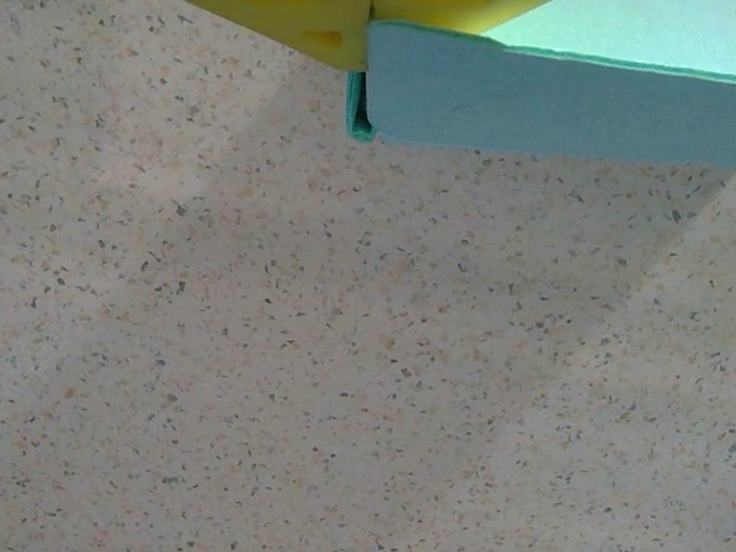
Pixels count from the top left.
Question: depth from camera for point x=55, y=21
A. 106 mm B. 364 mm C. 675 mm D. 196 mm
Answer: D

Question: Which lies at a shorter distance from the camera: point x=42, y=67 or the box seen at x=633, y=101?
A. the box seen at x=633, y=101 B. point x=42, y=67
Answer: A

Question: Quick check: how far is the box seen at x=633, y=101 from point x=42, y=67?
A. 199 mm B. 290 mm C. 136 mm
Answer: A

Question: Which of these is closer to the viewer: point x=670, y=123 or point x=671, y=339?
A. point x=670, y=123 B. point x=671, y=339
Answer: A

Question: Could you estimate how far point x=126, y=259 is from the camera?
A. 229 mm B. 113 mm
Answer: A

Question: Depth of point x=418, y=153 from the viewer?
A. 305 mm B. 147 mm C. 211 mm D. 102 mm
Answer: C

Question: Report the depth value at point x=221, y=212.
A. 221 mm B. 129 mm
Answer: A

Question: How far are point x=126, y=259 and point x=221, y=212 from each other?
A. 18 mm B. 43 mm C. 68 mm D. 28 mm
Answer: B

